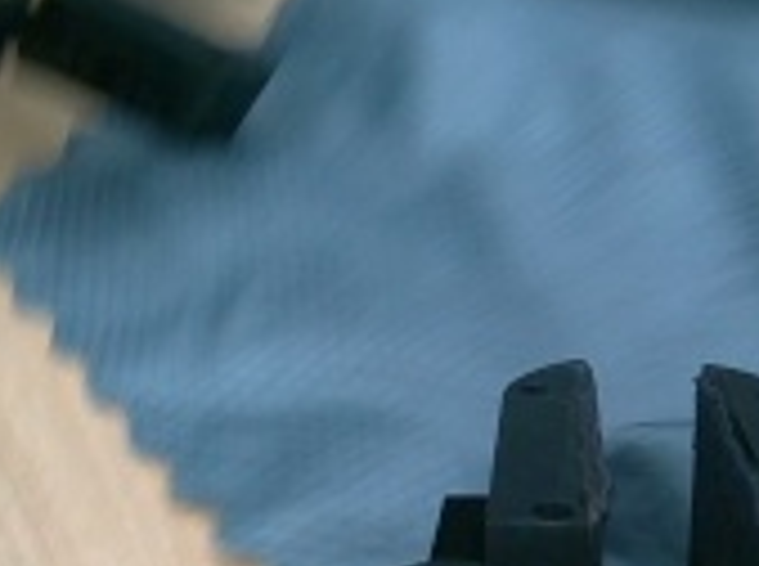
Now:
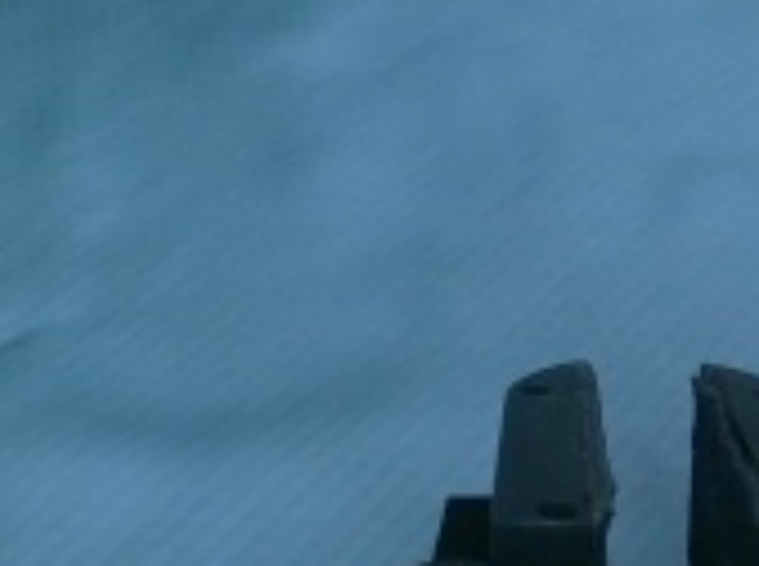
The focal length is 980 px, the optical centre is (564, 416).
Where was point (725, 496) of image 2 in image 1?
on the gripper
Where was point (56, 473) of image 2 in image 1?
out of view
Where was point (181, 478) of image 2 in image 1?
out of view
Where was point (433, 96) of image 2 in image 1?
out of view
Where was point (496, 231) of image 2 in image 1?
out of view
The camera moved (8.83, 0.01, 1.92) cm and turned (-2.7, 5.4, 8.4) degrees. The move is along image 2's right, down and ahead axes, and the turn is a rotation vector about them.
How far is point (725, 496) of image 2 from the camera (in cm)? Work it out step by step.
In image 1: it moves with the camera, so can't triangulate
Depth ≈ 8.9 cm
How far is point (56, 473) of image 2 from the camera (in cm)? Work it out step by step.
In image 1: out of view, so can't triangulate
Depth ≈ 13.2 cm
